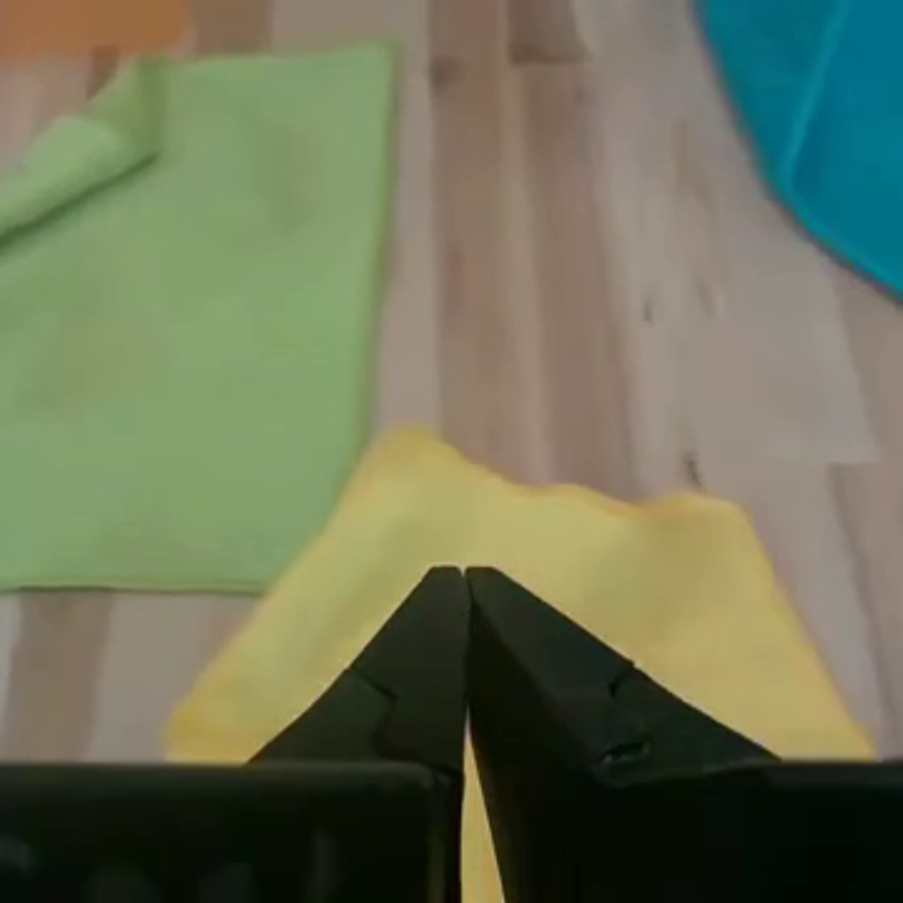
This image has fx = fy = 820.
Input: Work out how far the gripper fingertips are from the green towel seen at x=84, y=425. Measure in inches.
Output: about 11.8 inches
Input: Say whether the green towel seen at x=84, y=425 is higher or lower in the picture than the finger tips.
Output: higher
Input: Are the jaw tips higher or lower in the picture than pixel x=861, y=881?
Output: higher
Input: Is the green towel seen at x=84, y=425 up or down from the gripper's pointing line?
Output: down
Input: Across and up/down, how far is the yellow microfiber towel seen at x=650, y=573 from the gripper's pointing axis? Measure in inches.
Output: right 3.5 inches / down 3.7 inches
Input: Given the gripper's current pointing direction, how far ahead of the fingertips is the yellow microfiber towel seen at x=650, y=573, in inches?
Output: about 7.0 inches
